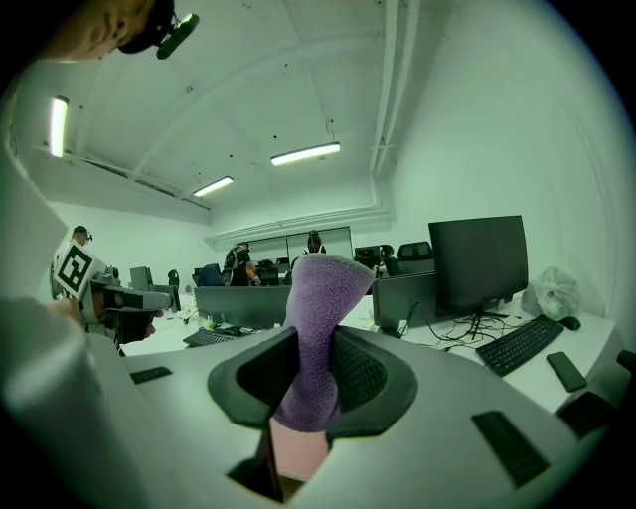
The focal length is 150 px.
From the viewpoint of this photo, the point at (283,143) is 2.52 m away.
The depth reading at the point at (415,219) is 2.08 m.
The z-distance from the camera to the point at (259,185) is 3.78 m.
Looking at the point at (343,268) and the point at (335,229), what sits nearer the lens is the point at (343,268).
